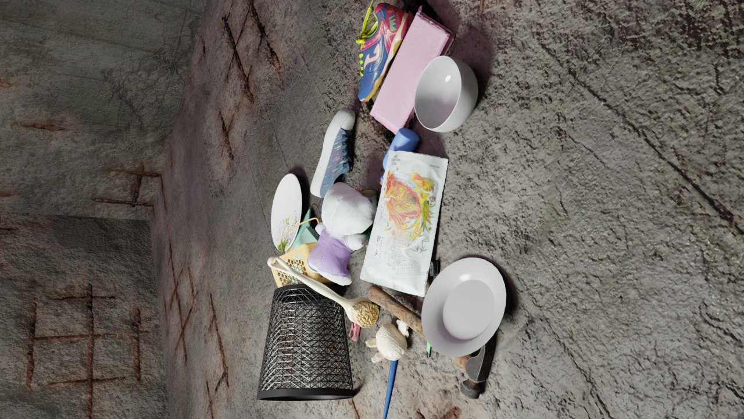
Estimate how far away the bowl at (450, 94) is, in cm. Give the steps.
Opposite edges: (446, 55), (446, 132)
Physical size across the view ≈ 13.9 cm
Size in pixels = 132 - 55 = 77 px
Focal length ≈ 530 px
Distance = focal length · physical size / size in pixels = 530 · 13.9 / 77 = 95.7 cm
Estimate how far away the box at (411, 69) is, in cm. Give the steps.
Opposite edges: (438, 22), (385, 127)
Physical size across the view ≈ 24.3 cm
Size in pixels = √((438 - 385)² + (127 - 22)²) = 118 px
Distance = focal length · physical size / size in pixels = 530 · 24.3 / 118 = 109.1 cm
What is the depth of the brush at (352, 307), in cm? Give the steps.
Opposite edges: (268, 257), (376, 320)
Physical size across the view ≈ 26.9 cm
Size in pixels = √((376 - 268)² + (320 - 257)²) = 125 px
Distance = focal length · physical size / size in pixels = 530 · 26.9 / 125 = 114.1 cm
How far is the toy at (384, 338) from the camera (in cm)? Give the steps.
Opposite edges: (365, 342), (407, 342)
Physical size across the view ≈ 8.5 cm
Size in pixels = 407 - 365 = 42 px
Distance = focal length · physical size / size in pixels = 530 · 8.5 / 42 = 107.3 cm
